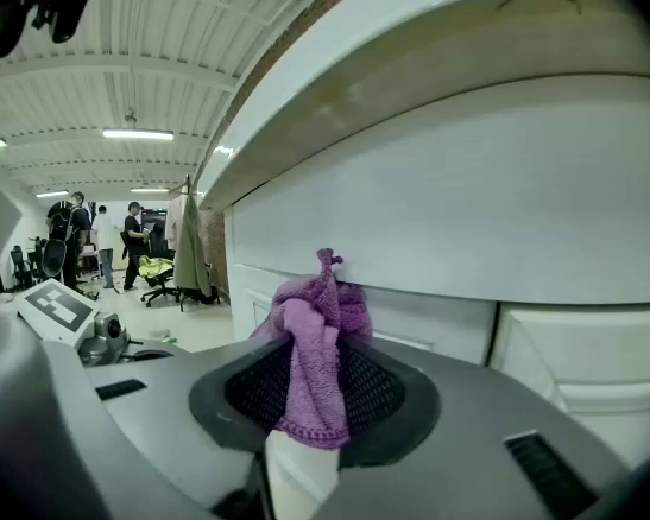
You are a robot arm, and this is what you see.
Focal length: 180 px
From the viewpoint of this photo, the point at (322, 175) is 4 inches away.
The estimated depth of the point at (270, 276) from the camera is 7 inches.
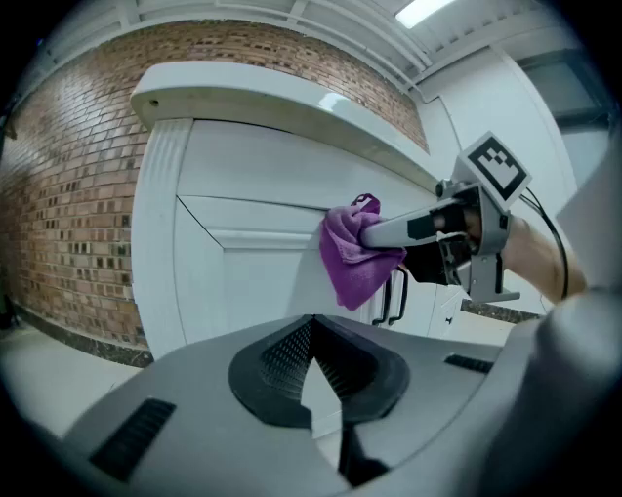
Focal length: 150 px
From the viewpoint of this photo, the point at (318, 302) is 7 inches away.
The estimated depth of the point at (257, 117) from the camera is 5 inches.
